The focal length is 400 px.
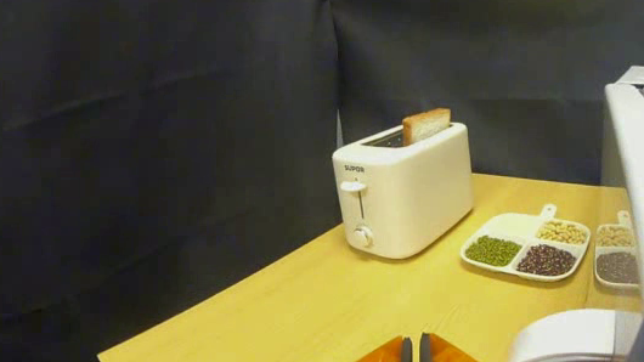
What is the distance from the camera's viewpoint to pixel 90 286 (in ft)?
2.12

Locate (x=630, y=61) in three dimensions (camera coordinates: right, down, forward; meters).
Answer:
(0.524, -0.252, 0.515)

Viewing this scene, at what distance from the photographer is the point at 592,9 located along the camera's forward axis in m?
0.53

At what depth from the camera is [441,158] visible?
51.7cm

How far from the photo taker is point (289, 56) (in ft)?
2.83

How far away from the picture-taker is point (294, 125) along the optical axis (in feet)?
2.96

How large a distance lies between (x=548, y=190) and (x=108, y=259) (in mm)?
838

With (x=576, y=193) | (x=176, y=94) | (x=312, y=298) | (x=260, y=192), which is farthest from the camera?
(x=260, y=192)

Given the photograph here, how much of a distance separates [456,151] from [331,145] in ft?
1.55

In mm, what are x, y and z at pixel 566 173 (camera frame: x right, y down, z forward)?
(470, -19, 667)

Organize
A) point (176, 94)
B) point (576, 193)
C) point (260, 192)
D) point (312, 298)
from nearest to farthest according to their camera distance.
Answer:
point (312, 298) < point (576, 193) < point (176, 94) < point (260, 192)

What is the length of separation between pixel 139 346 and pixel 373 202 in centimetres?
35.9

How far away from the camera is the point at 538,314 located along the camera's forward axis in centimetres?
34.2

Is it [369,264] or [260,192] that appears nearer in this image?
[369,264]

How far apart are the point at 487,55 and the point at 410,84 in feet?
0.66

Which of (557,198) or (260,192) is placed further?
(260,192)

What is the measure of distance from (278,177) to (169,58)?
1.258ft

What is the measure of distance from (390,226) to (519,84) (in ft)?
1.48

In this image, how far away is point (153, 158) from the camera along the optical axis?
2.338 ft

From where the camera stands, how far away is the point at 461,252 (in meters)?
0.48

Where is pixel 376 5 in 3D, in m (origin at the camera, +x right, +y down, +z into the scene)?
(0.105, -0.472, 0.847)

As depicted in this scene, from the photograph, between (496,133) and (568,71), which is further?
(496,133)

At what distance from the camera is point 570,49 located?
589mm
